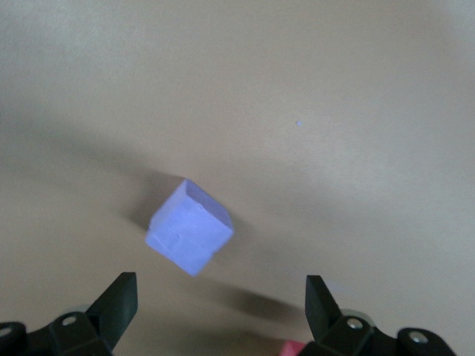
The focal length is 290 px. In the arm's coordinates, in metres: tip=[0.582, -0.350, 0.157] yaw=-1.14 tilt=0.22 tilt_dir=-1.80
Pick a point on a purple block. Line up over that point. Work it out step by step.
Purple block: pixel (190, 228)
Spot straight below the gripper: (208, 224)
Error right in the picture ≈ -0.016 m
Error up in the picture ≈ -0.002 m
Picture right, in the arm's axes = (cos(yaw), sin(yaw)) = (cos(-1.14), sin(-1.14)) = (0.418, -0.909)
Picture up, in the arm's axes = (-sin(yaw), cos(yaw)) = (0.909, 0.418)
Move = error right × picture right + error up × picture up = -0.016 × (0.418, -0.909) + (-0.002) × (0.909, 0.418) = (-0.009, 0.014) m
New position = tip + move = (0.582, -0.350) + (-0.009, 0.014) = (0.573, -0.336) m
Distance to move = √((-0.009)² + 0.014²) = 0.017 m
Lined up before moving (within 0.02 m)? 0.017 < 0.02, so yes
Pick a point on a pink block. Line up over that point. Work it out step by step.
Pink block: pixel (291, 345)
Spot straight below the gripper: (208, 224)
Error right in the picture ≈ 0.105 m
Error up in the picture ≈ -0.199 m
Picture right, in the arm's axes = (cos(yaw), sin(yaw)) = (cos(-1.14), sin(-1.14)) = (0.418, -0.909)
Picture up, in the arm's axes = (-sin(yaw), cos(yaw)) = (0.909, 0.418)
Move = error right × picture right + error up × picture up = 0.105 × (0.418, -0.909) + (-0.199) × (0.909, 0.418) = (-0.137, -0.179) m
New position = tip + move = (0.582, -0.350) + (-0.137, -0.179) = (0.445, -0.529) m
Distance to move = √((-0.137)² + (-0.179)²) = 0.225 m
Lined up before moving (within 0.02 m)? 0.225 ≥ 0.02, so no
